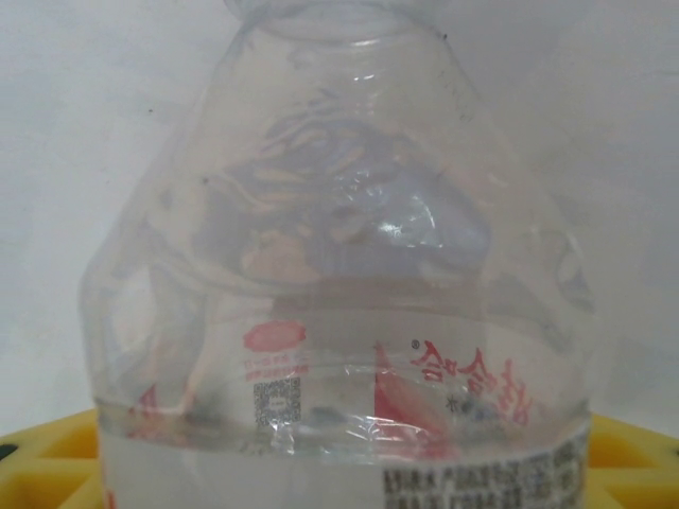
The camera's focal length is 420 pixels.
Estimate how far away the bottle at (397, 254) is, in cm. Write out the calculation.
True size ≈ 12.2 cm
Edges: (97, 254), (579, 254)
Size in pixels = 579 − 97 = 482 px
Distance from the camera = focal length × true size ÷ size in pixels = 420 × 12.2 ÷ 482 = 10.6 cm
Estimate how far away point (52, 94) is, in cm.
11.1
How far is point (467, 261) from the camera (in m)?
0.105
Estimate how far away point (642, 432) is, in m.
0.068
